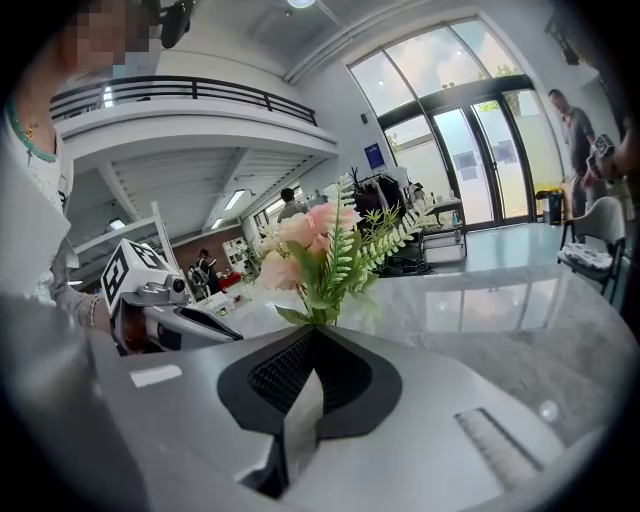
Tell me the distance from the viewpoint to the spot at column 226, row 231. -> around 4.68 m
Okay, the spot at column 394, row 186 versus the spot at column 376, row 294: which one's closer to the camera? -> the spot at column 376, row 294
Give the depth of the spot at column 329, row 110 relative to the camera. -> around 2.72 m
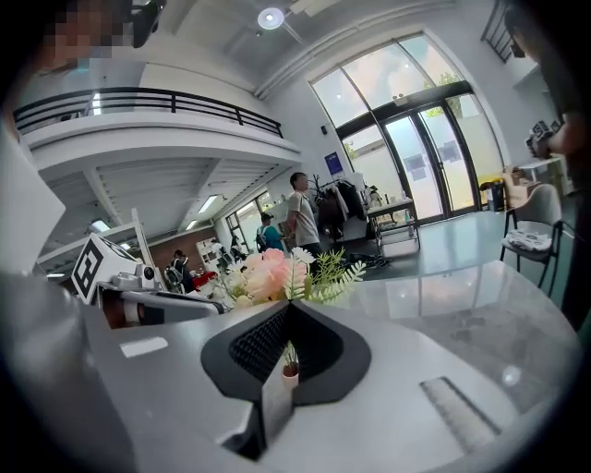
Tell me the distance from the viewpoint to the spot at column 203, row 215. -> around 4.30 m
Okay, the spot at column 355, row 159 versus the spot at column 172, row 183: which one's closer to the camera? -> the spot at column 172, row 183
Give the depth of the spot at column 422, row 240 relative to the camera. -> around 1.91 m
